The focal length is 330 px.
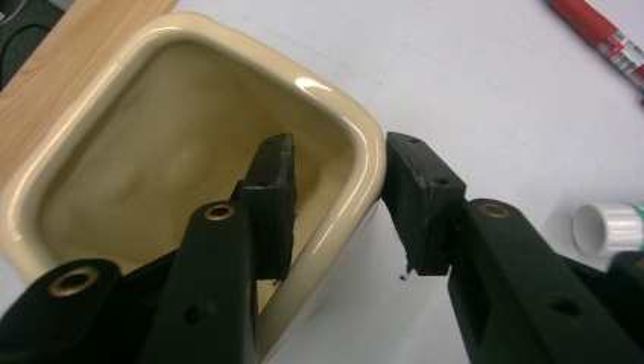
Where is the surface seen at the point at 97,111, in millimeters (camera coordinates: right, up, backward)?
(-65, 21, -95)

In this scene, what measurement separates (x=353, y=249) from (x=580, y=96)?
15.2cm

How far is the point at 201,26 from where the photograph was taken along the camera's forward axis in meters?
0.093

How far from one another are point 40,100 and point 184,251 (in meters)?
0.266

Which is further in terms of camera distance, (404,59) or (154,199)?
(404,59)

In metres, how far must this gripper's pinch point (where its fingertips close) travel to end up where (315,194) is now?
0.073

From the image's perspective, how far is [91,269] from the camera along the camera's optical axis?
60mm

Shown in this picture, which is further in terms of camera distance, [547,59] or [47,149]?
[547,59]

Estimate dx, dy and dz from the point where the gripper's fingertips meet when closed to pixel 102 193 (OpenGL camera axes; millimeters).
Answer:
(-78, -8, -2)

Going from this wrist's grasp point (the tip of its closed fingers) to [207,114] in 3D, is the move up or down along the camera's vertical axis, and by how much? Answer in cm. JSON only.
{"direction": "up", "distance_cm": 2.1}

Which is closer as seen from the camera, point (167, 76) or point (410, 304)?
point (167, 76)

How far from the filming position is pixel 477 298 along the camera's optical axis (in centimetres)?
7.0

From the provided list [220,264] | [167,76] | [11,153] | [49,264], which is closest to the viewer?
[220,264]

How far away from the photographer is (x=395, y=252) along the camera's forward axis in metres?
0.174

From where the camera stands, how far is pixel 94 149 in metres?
0.101

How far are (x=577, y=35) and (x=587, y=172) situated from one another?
8.2 centimetres

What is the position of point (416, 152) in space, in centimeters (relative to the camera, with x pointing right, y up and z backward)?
(2.7, 0.9, -9.3)

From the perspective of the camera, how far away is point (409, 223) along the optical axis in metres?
0.085

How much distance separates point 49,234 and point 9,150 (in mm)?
206

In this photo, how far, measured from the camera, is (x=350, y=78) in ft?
0.654

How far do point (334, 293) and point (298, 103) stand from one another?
0.370ft

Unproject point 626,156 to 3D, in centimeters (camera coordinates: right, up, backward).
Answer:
(16.0, 1.4, -17.2)

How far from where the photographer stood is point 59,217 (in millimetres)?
98

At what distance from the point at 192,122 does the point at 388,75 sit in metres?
0.122

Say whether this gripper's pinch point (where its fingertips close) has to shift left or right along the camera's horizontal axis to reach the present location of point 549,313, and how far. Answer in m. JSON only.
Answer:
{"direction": "right", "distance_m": 0.029}

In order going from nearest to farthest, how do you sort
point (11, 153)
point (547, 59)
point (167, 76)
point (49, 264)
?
point (49, 264) < point (167, 76) < point (547, 59) < point (11, 153)

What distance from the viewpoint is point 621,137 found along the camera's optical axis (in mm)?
174
